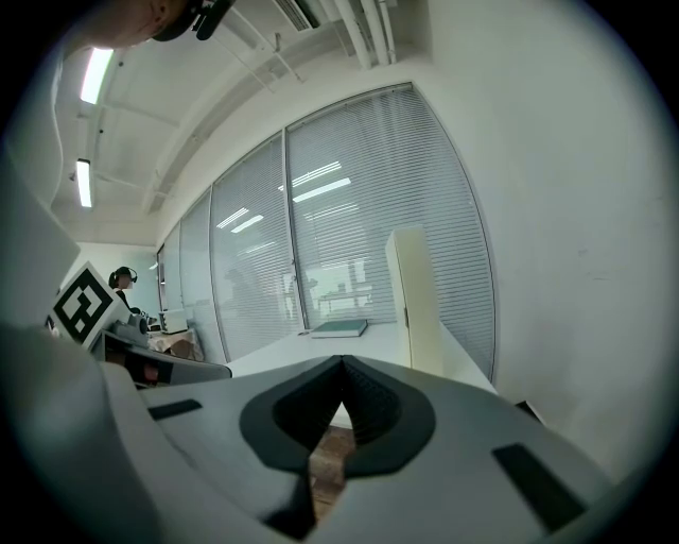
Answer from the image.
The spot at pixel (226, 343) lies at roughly 144.8 centimeters from the camera.
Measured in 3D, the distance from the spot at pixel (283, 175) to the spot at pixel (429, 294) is 125.7 centimeters.
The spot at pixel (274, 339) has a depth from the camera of 114.7 centimeters.
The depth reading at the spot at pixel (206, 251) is 155.3 centimeters.
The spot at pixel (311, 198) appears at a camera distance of 101.0 centimeters.
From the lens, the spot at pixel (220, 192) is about 148.4 centimeters away.
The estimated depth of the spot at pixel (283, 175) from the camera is 106.5 centimeters.
